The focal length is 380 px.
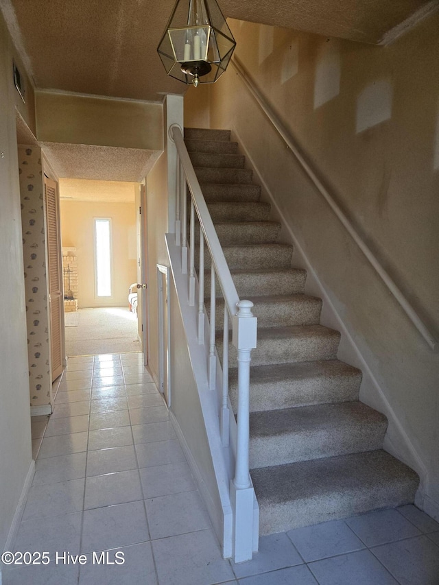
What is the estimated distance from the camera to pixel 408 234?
2006 mm

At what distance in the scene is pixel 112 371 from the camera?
14.6 ft

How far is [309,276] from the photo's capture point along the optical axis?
2.96 meters

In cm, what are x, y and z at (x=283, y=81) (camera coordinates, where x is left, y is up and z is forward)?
(-56, 185, 333)

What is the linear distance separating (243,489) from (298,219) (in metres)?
2.13

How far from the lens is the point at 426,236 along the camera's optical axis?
1.89 meters

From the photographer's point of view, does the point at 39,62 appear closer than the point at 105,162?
Yes

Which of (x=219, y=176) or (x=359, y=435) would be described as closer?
(x=359, y=435)

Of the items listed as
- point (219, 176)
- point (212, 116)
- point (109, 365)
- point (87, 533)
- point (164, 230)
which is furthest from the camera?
point (212, 116)

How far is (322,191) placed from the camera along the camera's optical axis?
261 centimetres

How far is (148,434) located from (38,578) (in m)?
1.32

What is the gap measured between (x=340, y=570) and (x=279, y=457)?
56 cm

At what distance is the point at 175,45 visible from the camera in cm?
117

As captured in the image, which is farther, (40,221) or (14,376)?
(40,221)

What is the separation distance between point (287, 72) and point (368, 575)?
349 cm

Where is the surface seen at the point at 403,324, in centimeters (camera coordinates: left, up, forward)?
(-99, -17, 204)

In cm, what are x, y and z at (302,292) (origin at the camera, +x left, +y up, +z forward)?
(-65, 0, 302)

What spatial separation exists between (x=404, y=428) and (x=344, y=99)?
2058 millimetres

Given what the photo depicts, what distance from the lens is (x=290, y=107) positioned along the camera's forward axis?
3.21 meters

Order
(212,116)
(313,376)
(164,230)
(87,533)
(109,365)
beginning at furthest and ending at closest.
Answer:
1. (212,116)
2. (109,365)
3. (164,230)
4. (313,376)
5. (87,533)

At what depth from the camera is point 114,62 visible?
95.2 inches

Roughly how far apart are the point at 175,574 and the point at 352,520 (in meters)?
0.92

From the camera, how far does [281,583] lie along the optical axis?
158 centimetres
